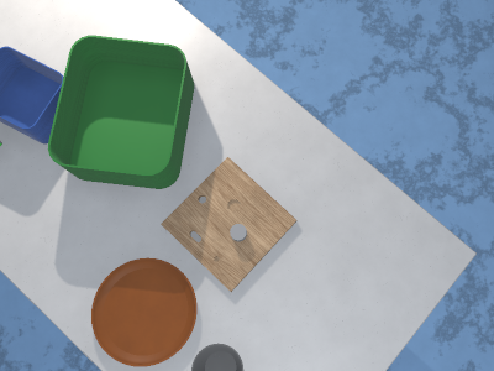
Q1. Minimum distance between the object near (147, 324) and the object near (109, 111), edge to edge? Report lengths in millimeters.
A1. Approximately 128 mm

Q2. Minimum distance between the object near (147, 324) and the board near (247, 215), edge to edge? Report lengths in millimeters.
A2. Approximately 33 mm

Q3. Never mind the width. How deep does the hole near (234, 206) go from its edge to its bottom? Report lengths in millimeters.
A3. Approximately 4 mm

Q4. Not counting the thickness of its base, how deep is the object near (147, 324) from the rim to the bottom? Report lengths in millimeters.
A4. Approximately 12 mm

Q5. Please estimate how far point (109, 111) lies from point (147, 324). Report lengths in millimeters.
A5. Approximately 402 mm

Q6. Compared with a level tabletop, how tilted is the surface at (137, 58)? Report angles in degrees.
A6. Approximately 89°

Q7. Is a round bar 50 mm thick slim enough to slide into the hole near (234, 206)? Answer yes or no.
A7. No

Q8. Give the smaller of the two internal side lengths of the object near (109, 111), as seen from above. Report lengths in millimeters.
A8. Approximately 201 mm

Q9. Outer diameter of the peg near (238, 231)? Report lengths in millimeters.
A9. Approximately 29 mm

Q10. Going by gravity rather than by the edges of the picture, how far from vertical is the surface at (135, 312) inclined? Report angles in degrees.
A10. Approximately 90°

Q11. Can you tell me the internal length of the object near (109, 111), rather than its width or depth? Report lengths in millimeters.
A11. Approximately 235 mm

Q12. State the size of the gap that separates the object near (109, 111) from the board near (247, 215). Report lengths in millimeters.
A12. Approximately 40 mm

